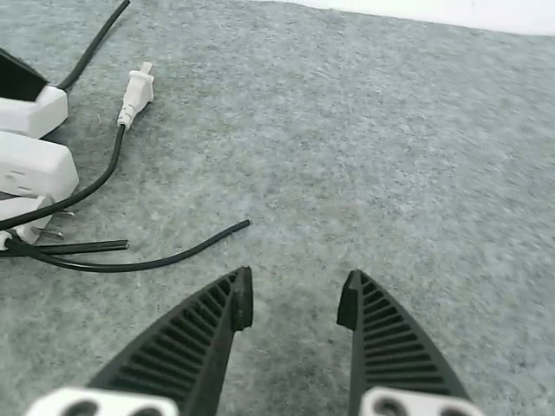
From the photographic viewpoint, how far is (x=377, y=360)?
9.0cm

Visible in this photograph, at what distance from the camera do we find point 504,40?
15.13 inches

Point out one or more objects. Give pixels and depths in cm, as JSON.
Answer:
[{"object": "plug", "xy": [138, 87], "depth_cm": 26.1}, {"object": "blocks", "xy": [35, 164], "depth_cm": 19.7}]

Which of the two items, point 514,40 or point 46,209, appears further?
point 514,40

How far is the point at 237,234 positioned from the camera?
21.7 cm

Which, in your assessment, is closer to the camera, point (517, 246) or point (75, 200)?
point (75, 200)

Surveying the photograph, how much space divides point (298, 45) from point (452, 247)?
21.8 cm

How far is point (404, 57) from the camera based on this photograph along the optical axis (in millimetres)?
348

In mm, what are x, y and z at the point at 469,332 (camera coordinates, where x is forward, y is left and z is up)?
(200, -94, -63)

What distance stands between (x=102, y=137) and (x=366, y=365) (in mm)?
225

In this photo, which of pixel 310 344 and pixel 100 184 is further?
pixel 100 184

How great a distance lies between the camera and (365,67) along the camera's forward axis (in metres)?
0.334

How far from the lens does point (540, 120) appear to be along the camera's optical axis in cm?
31.1

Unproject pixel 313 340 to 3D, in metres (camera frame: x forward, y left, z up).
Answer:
(0.188, -0.014, -0.063)

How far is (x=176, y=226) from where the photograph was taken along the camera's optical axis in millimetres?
216

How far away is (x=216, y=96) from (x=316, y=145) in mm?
84

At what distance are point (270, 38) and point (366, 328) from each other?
303mm

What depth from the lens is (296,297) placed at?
0.653ft
